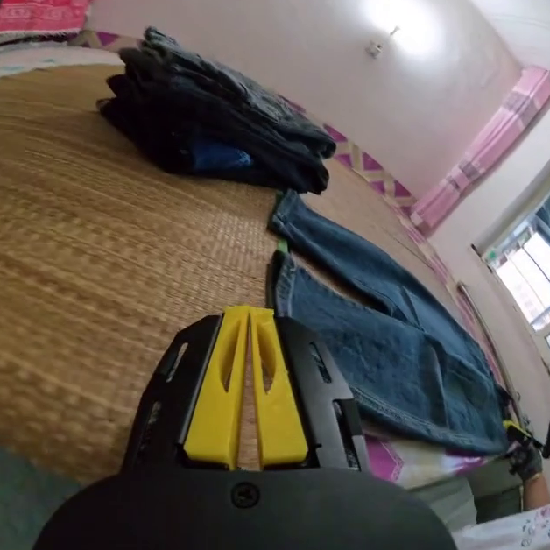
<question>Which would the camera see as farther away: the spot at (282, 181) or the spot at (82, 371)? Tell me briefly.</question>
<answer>The spot at (282, 181) lies farther out.</answer>
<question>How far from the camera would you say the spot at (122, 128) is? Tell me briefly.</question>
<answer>It's 0.344 m away.</answer>
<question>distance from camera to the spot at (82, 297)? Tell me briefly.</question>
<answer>About 0.148 m.</answer>
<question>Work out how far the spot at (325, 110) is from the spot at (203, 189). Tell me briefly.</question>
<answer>About 1.954 m.</answer>
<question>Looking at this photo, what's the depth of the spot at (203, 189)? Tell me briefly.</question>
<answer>Depth: 0.352 m.</answer>
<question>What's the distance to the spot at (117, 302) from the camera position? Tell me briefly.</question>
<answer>0.164 m or so.</answer>
